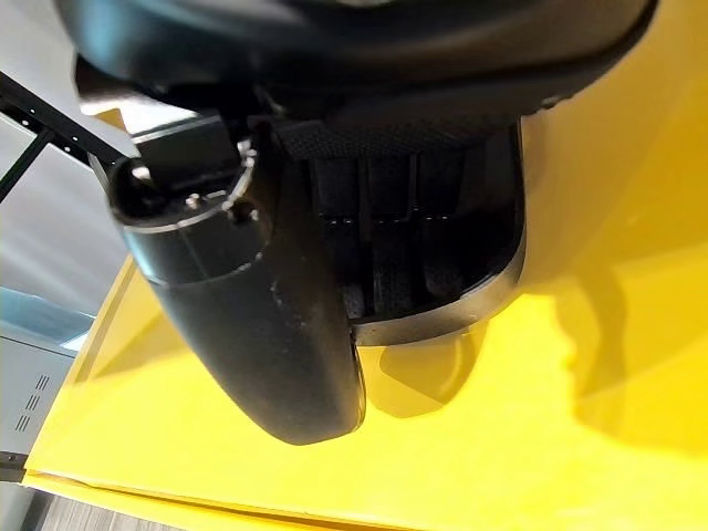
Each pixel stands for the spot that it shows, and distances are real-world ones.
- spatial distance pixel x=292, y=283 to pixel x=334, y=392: 3 cm.
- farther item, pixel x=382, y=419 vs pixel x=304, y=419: Pixel x=382, y=419.
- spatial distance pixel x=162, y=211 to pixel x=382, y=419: 11 cm.
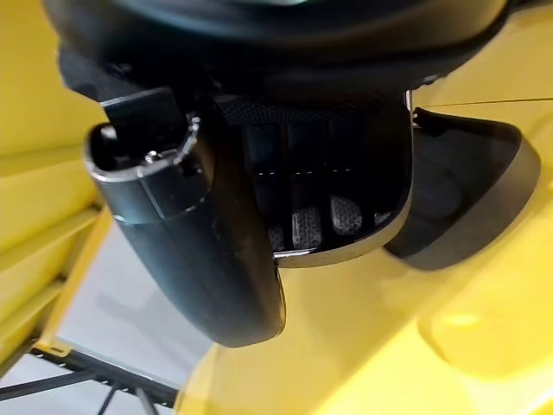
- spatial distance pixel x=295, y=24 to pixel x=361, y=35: 1 cm.
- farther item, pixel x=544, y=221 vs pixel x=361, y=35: Pixel x=544, y=221.
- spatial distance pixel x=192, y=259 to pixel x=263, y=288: 2 cm.
